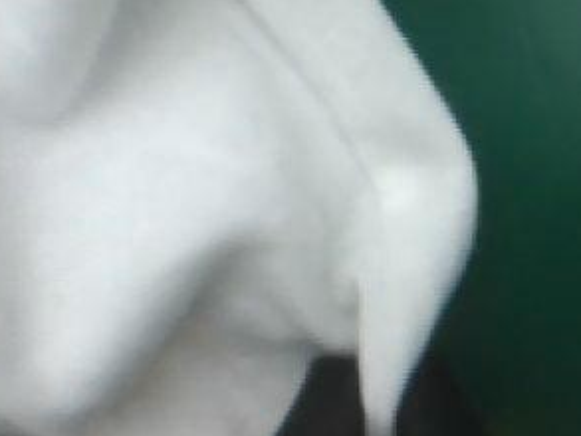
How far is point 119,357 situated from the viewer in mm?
111

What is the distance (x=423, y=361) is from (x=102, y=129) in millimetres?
44

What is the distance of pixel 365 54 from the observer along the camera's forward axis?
0.103 m

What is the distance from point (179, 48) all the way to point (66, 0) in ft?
0.041

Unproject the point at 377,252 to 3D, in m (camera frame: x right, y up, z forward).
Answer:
(0.010, -0.004, 0.107)

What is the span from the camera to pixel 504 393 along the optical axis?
117 mm

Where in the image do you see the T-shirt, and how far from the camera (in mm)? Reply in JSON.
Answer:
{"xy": [12, 139], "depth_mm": 104}

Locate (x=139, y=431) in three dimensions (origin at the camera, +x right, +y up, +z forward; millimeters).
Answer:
(-18, -25, 121)

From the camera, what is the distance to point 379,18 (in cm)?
10.1

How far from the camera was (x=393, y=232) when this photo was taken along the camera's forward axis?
4.16 inches

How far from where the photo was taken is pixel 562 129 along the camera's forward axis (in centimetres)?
10.5

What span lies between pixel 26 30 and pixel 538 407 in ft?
0.235

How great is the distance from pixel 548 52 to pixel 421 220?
23 mm

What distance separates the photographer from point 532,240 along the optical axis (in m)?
0.110

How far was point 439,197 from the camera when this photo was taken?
4.10 inches
